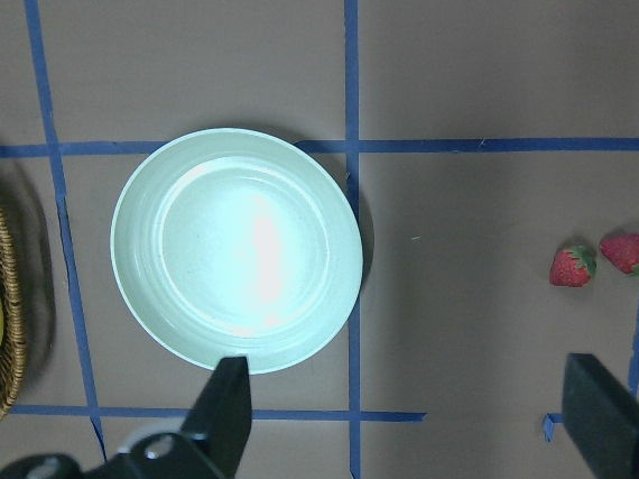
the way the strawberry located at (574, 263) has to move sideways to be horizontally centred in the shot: left.
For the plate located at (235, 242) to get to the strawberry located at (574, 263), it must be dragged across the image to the right.
